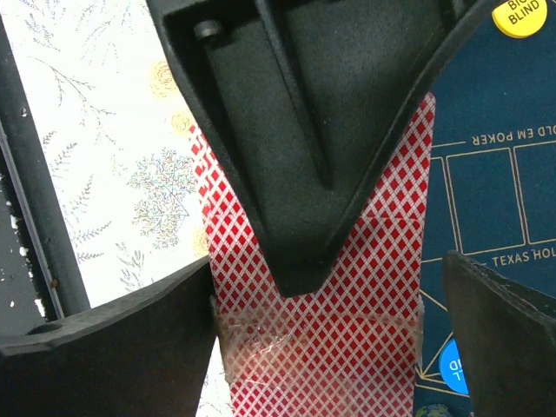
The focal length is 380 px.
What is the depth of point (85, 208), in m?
0.31
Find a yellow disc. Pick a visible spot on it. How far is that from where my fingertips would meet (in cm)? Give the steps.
Where the fingertips would meet: at (333, 259), depth ≈ 14.9 cm
Yellow disc: at (522, 23), depth ≈ 33.6 cm
Ahead = object depth - fingertip depth = 33.6 - 14.9 = 18.7 cm
Right of the fingertips ≈ 17.0 cm
Down from the fingertips ≈ -18.9 cm
Straight-line distance = √(ahead² + right² + down²) = √(18.7² + 17.0² + (-18.9)²) = 31.6 cm
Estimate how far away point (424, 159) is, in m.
0.11
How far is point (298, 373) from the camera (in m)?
0.13
